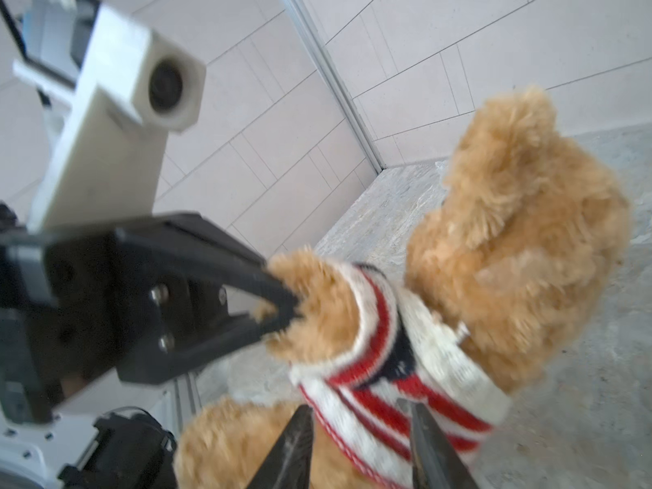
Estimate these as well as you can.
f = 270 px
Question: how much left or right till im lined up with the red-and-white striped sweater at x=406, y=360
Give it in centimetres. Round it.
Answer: 2 cm to the right, more or less.

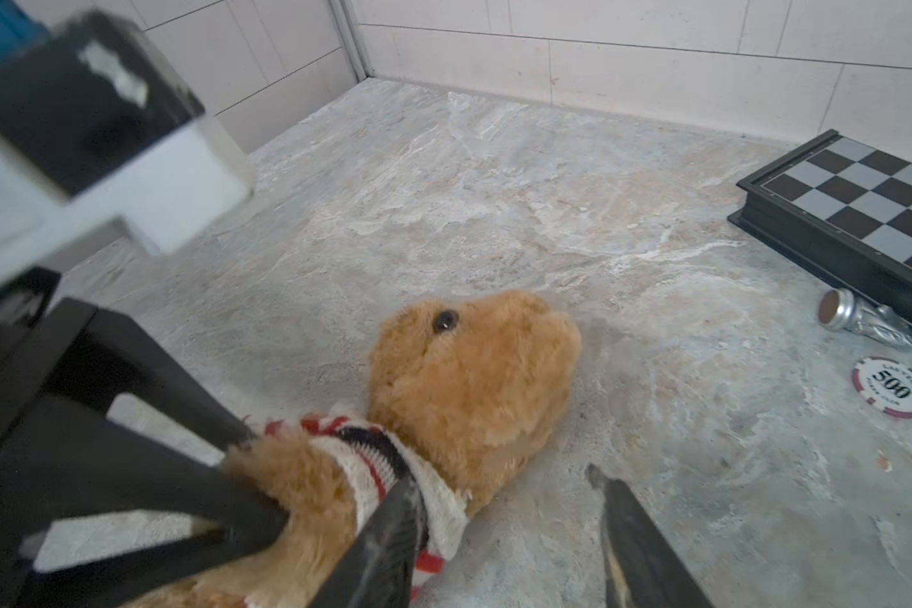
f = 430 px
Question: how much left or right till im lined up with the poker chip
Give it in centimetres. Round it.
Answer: 26 cm to the right, more or less.

